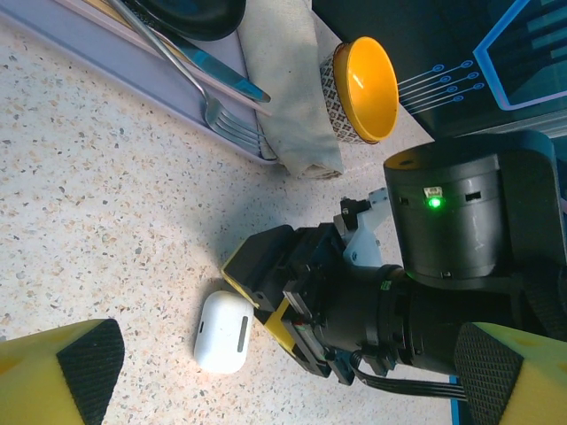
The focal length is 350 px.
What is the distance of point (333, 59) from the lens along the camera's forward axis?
0.355m

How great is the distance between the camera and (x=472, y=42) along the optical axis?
1.671ft

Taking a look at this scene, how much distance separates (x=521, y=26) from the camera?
477mm

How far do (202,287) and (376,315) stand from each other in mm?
139

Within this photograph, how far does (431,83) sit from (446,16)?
15.1cm

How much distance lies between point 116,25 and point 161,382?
24.8 cm

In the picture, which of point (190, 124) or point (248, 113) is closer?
point (190, 124)

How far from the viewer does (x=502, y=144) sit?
0.140 meters

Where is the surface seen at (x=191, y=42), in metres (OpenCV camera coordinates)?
(-0.077, -0.143, 0.289)

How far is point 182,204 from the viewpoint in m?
0.267

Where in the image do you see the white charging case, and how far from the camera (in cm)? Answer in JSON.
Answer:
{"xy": [222, 330], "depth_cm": 26.3}

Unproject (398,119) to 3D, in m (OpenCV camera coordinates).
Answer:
(0.210, -0.169, 0.630)

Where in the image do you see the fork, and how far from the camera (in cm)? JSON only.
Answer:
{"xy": [235, 133], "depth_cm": 31.0}

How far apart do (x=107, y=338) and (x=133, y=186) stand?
0.553 feet

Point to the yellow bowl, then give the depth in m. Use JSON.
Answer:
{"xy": [368, 74], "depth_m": 0.410}

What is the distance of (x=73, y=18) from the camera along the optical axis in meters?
0.220

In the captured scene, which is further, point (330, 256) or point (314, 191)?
point (314, 191)

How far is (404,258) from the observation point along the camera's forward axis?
6.83 inches

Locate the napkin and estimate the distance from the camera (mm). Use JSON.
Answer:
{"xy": [288, 80], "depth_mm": 351}

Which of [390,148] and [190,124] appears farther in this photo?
[390,148]

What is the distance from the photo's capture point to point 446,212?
5.68 inches
